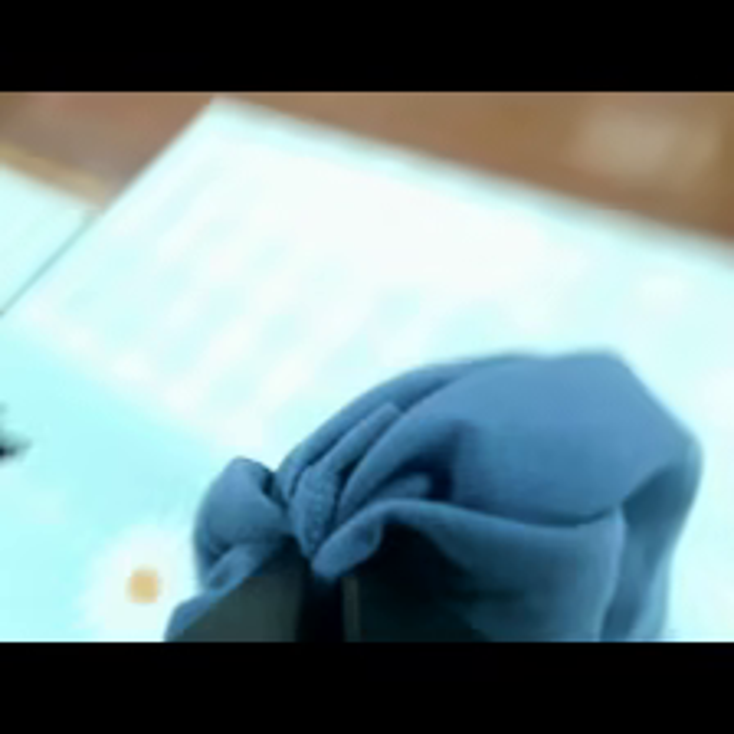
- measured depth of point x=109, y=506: 0.67 meters
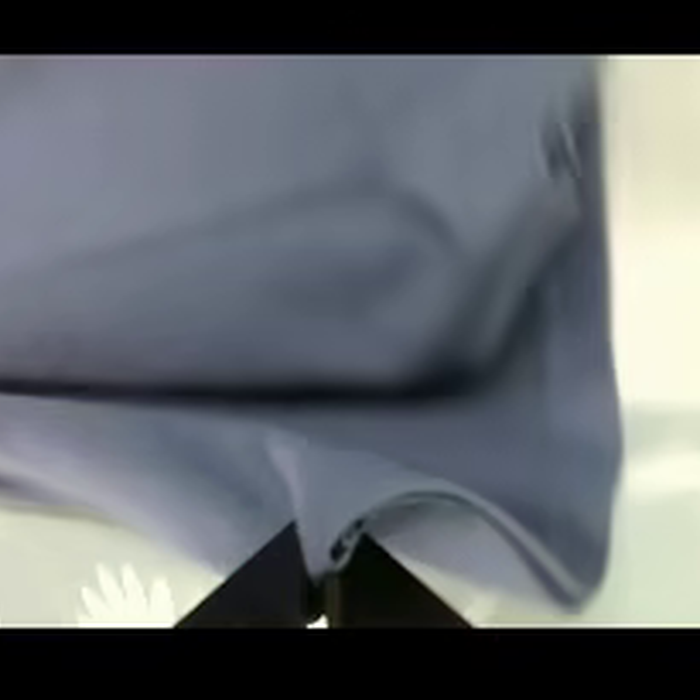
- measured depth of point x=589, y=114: 0.20 meters
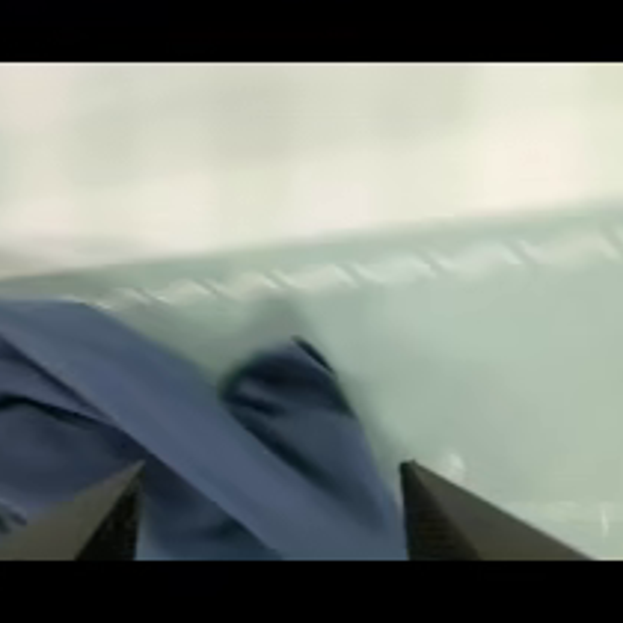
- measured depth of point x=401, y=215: 0.31 meters
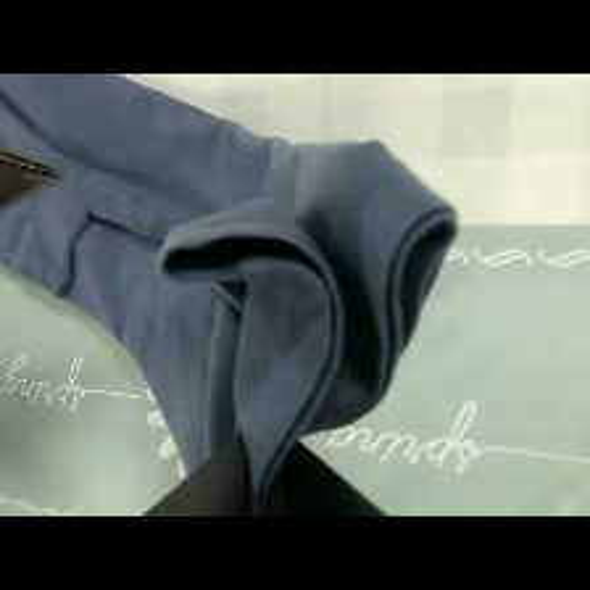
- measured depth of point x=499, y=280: 0.36 meters
